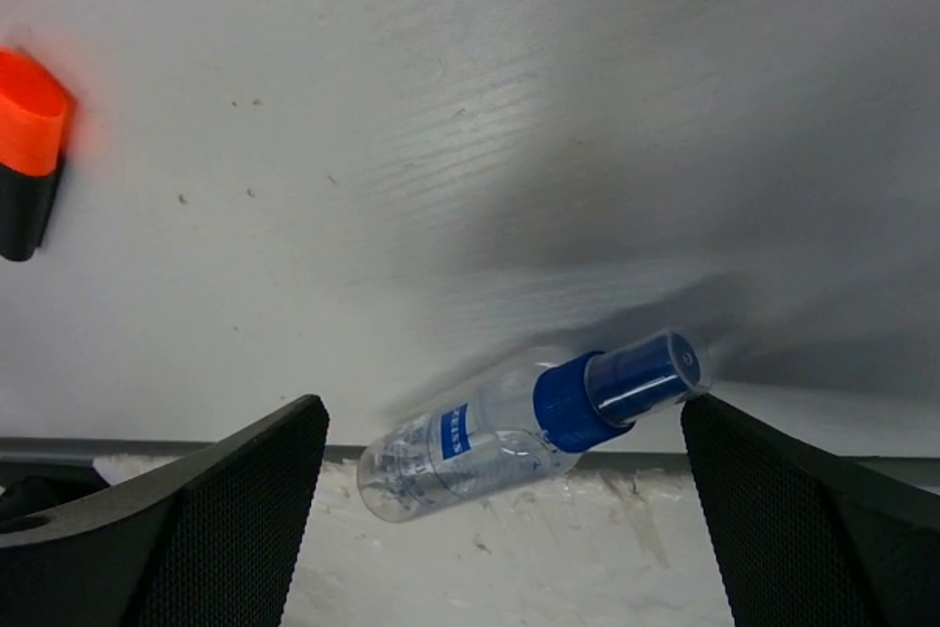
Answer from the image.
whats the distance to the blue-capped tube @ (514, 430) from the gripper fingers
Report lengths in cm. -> 1.4 centimetres.
